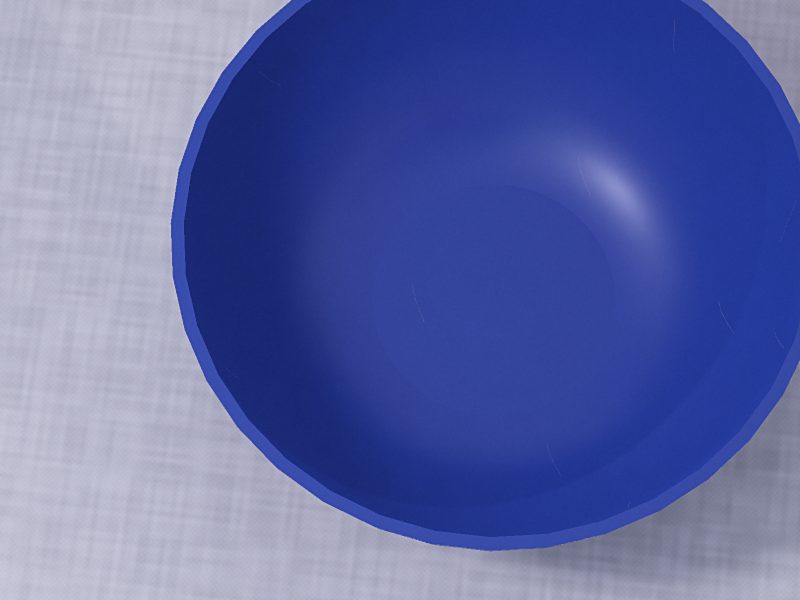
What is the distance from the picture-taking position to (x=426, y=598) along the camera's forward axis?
719mm

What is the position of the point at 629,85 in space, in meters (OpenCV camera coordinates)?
(0.056, -0.052, 0.734)

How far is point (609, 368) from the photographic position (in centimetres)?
73.1

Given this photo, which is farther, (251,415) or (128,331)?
(128,331)

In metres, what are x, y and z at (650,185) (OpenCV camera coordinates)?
(0.061, -0.028, 0.739)

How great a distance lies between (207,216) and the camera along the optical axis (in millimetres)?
706

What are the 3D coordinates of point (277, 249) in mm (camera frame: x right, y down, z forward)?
(-29, -12, 729)

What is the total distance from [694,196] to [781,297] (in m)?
0.043

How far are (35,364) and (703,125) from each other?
17.2cm

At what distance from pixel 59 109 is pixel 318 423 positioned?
111 millimetres

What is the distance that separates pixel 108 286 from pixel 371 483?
0.293 ft

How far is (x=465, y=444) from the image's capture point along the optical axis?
0.725 m

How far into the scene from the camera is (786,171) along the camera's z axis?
0.702 metres

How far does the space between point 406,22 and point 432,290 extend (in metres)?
0.065

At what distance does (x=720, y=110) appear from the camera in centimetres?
72.0

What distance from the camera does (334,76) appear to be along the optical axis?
2.395 ft

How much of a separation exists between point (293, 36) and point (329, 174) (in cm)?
4.1

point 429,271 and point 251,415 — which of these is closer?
point 251,415

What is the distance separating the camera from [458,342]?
2.409 feet

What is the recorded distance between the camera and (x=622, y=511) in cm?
68.1
